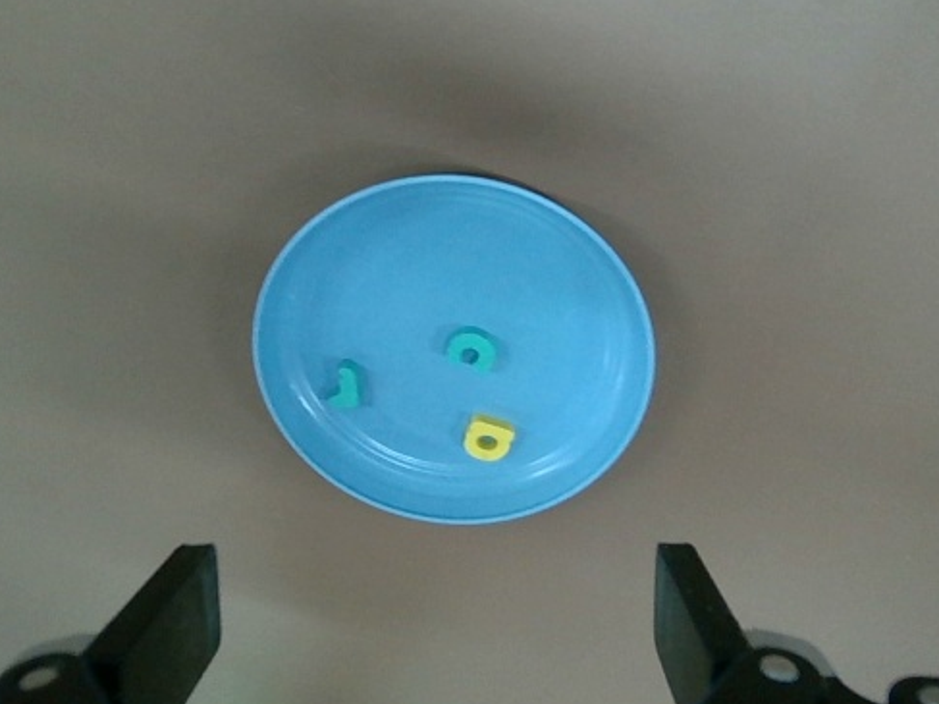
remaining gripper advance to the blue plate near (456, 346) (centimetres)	22.2
